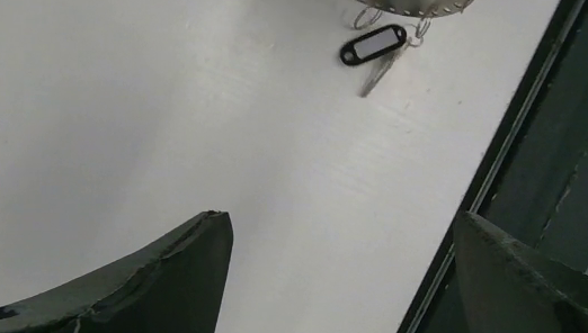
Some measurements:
distance from camera to point <267, 86>? Answer: Estimated at 34.0 centimeters.
Where along the depth axis is point <241, 327>, counting from the camera? Answer: Roughly 36.1 centimeters from the viewpoint.
Identify whichever of point <587, 195> and point <224, 99> lies farther from the camera. Answer: Looks like point <587, 195>.
Is point <309, 298> less than 16 centimeters out from the lens? Answer: No
How far into the scene is point <461, 63>, counting from the camera? Answer: The camera is 36.8 centimeters from point <461, 63>.
Where along the depth axis is point <543, 64>, counting from the camera? Answer: 38.9 centimeters.
